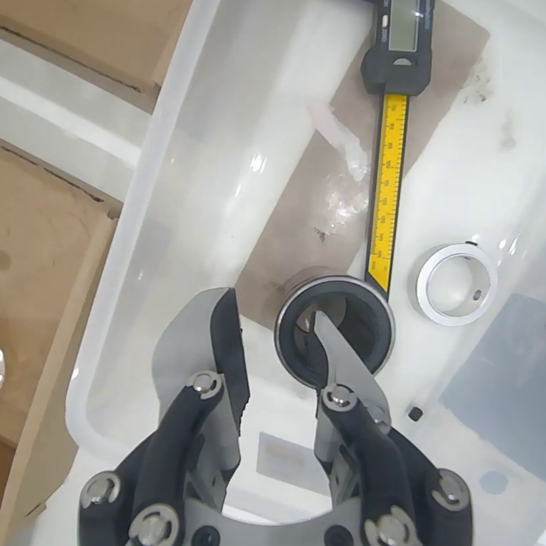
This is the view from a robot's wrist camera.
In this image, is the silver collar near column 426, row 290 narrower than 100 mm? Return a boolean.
true
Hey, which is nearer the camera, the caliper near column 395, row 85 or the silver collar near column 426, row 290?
the caliper
